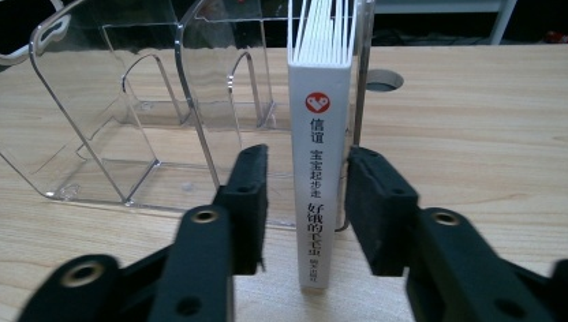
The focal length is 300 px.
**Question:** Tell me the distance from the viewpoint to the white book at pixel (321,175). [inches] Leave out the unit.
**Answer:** 3.5

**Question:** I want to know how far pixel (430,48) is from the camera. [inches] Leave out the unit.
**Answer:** 14.1

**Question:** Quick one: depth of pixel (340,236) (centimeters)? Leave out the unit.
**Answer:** 18.8

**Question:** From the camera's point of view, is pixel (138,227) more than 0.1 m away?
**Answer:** yep

